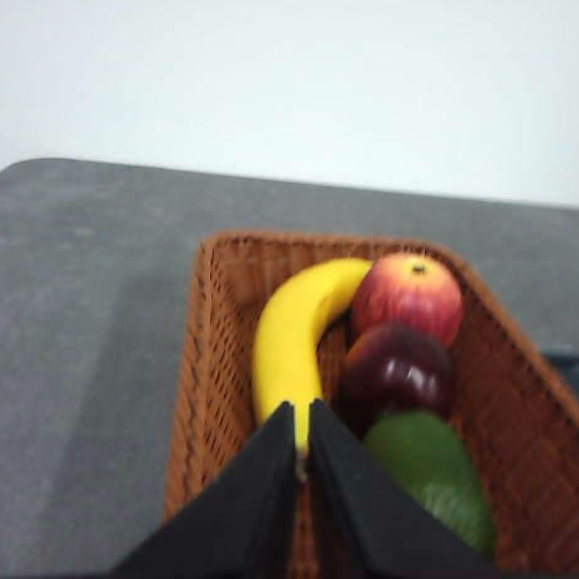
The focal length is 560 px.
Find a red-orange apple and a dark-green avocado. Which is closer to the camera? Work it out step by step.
Red-orange apple: pixel (406, 296), depth ≈ 33.8 cm
Dark-green avocado: pixel (433, 472), depth ≈ 22.1 cm
Comparison: 22.1 < 33.8
Answer: dark-green avocado
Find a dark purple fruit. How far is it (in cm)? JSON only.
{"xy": [396, 370], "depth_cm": 28.9}
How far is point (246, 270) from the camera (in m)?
0.408
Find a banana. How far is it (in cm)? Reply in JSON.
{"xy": [291, 334], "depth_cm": 32.2}
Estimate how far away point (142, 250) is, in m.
0.507
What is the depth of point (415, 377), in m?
0.288
